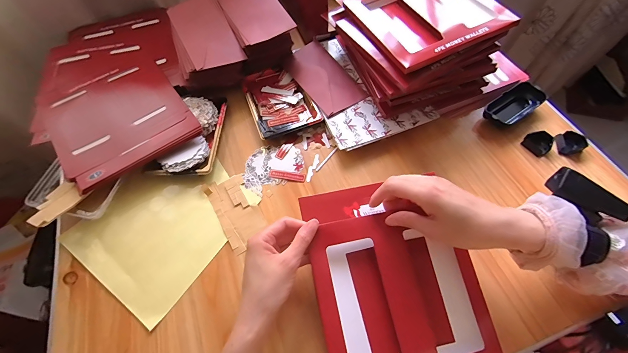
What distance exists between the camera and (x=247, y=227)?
0.427 m

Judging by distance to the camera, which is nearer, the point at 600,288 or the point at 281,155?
the point at 600,288

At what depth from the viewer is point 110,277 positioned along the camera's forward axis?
15.72 inches

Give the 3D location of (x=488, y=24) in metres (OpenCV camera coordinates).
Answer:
(0.256, -0.223, 0.417)

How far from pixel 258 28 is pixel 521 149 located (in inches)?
19.43

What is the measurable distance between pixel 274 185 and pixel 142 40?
44.2 cm

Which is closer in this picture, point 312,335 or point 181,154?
point 312,335

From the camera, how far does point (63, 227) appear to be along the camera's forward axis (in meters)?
0.442

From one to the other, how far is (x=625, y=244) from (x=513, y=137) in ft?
0.803

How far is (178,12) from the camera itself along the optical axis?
0.539 meters

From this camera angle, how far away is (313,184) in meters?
0.459

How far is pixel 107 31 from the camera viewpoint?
2.036ft

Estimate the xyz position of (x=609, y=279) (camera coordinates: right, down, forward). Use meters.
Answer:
(0.289, 0.100, 0.279)

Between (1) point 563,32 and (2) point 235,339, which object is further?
(1) point 563,32

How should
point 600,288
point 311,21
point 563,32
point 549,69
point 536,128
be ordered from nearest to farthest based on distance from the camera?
point 600,288, point 536,128, point 311,21, point 563,32, point 549,69

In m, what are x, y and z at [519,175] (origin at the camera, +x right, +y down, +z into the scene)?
(0.325, -0.002, 0.450)

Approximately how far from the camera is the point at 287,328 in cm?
35.9

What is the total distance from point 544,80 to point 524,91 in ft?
4.018

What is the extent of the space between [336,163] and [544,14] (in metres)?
1.220

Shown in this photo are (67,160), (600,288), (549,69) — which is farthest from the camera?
(549,69)

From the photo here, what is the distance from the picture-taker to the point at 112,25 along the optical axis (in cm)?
63.2

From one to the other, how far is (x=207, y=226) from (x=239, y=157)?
0.127 metres

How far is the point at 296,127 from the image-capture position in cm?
51.5
